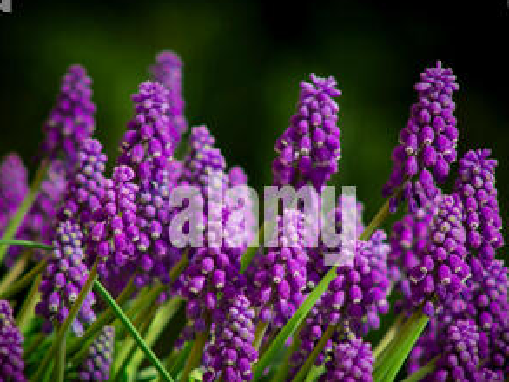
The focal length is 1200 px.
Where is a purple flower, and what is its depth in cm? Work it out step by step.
Location: (426, 141)
Edges: (409, 207), (445, 68)
Span in pixels = sqrt((445 - 409)^2 + (207 - 68)^2) = 144 px
Physical span: about 5.0 cm
Depth = focal length * physical span / span in pixels = 1200 * 5.0 / 144 = 41.7 cm
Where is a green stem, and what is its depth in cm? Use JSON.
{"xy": [63, 348], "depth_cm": 43.4}
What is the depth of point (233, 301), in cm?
41.1
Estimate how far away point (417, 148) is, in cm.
42.2
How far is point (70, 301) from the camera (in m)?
0.43
